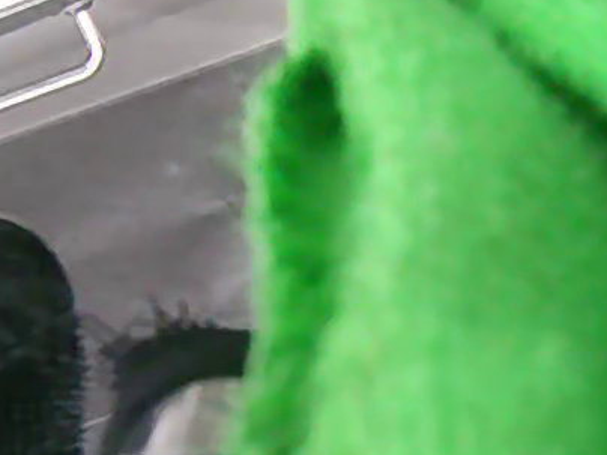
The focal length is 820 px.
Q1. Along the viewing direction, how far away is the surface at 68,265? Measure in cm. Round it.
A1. 48

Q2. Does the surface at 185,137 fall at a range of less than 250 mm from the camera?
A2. No.

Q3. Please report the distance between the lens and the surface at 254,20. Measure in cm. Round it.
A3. 44

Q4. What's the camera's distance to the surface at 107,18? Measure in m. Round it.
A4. 0.44

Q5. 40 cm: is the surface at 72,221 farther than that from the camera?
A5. Yes.

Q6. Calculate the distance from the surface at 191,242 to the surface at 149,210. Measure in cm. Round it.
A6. 3

